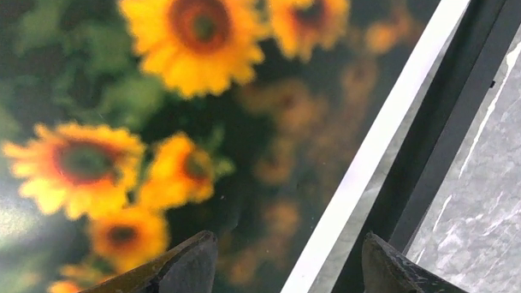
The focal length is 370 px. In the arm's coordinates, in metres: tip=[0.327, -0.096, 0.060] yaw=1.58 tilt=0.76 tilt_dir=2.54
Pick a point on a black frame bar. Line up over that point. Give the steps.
Black frame bar: pixel (499, 6)
Going straight down, the gripper lands at: (248, 206)
Gap right in the picture ≈ 0.146 m
Gap up in the picture ≈ 0.104 m
Picture right, in the arm's axes = (cos(yaw), sin(yaw)) = (cos(1.58), sin(1.58)) = (-0.009, 1.000)
Picture up, in the arm's axes = (-sin(yaw), cos(yaw)) = (-1.000, -0.009)
Move = gap right × picture right + gap up × picture up = 0.146 × (-0.009, 1.000) + 0.104 × (-1.000, -0.009) = (-0.105, 0.145) m
New position = tip + move = (0.327, -0.096) + (-0.105, 0.145) = (0.222, 0.049) m
Distance to move = √((-0.105)² + 0.145²) = 0.179 m
Lined up to begin with (within 0.02 m)? 0.179 ≥ 0.02, so no
